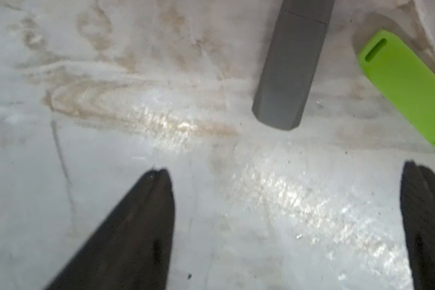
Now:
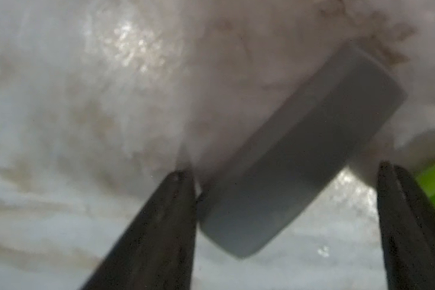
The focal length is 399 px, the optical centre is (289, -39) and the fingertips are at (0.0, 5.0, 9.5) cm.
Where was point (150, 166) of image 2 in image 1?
[206, 48]
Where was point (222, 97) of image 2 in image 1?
out of view
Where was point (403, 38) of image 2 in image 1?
out of view
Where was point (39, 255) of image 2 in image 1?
[138, 121]
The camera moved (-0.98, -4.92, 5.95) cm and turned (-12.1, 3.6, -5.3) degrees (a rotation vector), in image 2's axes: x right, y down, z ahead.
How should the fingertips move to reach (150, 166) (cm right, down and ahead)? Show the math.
Match in image 1: (206, 48)
Lens distortion: small
Corrected for the turn = (206, 48) rotated by (12.1, -3.6, 5.3) degrees = (178, -46)
Shift in y = -46 − 166 = -212 px
Pixels from centre = -46 − (-39) = -7 px
Depth = (focal length × move down − pixels from centre × move ahead) / shift = (399 × (-4.92) − (-7) × 5.95) / (-212) = (-1963.08 − (-41.65)) / (-212) = -1921.43 / (-212) = 9.1 cm
Right of the camera ≈ -3.2 cm
Down from the camera ≈ 4.3 cm
Offset = (right, down, depth) − fingertips = (-3.2, 4.3, 9.1) − (0.0, 5.0, 9.5) = (-3.2, -0.7, -0.4) cm
Between the fingers? maybe
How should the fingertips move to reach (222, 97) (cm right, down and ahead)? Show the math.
Match in image 1: out of view, so can't triangulate
Depth ≈ 9.0 cm
Right of the camera ≈ -1.5 cm
Down from the camera ≈ 2.9 cm
Offset = (right, down, depth) − fingertips = (-1.5, 2.9, 9.0) − (0.0, 5.0, 9.5) = (-1.5, -2.1, -0.5) cm
Between the fingers? no
